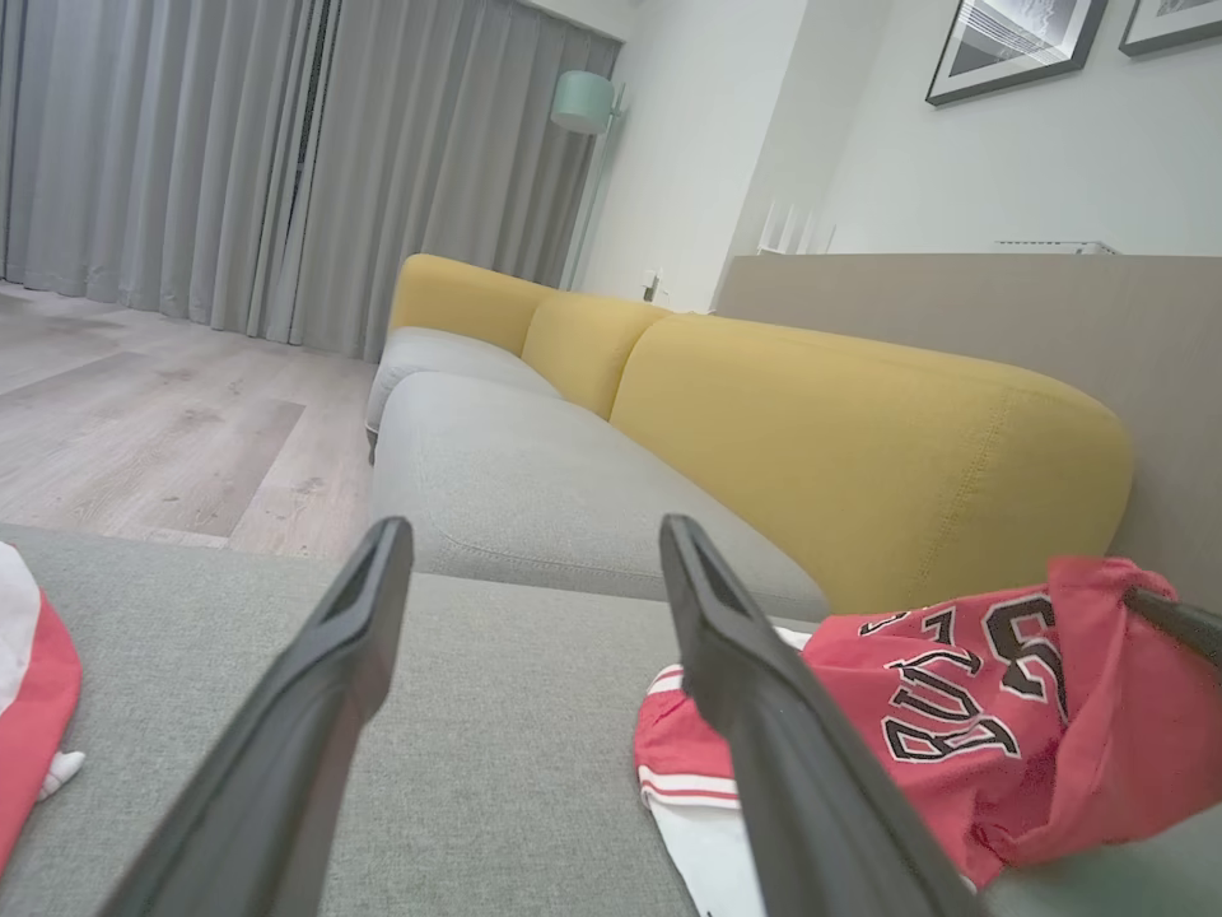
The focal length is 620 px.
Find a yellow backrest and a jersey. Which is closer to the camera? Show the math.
Yellow backrest: pixel (923, 466), depth ~ 78.3 cm
Jersey: pixel (1036, 711), depth ~ 31.6 cm
Comparison: 31.6 < 78.3
Answer: jersey
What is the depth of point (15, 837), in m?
0.195
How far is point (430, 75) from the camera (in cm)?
322.5
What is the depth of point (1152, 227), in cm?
106.7
